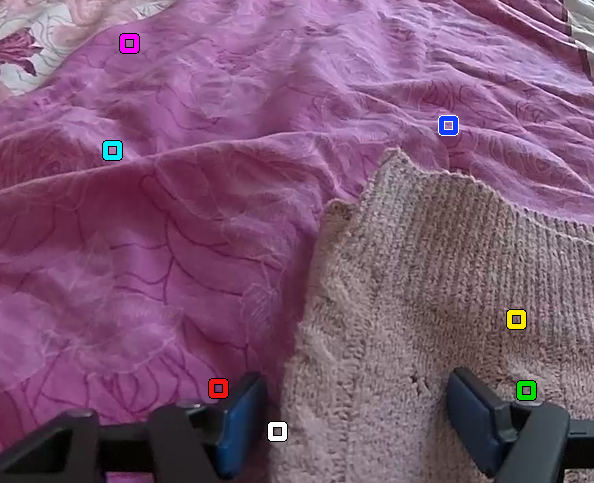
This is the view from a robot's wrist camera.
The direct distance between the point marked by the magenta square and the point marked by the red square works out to 12.4 inches.
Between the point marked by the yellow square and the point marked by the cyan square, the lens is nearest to the point marked by the yellow square.
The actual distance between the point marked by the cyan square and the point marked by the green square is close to 8.6 inches.
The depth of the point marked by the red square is 6.0 inches.
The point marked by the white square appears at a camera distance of 4.6 inches.
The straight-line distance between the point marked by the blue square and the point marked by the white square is 9.5 inches.
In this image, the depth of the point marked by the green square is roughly 5.7 inches.
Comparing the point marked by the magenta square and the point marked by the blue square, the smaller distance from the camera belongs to the point marked by the blue square.
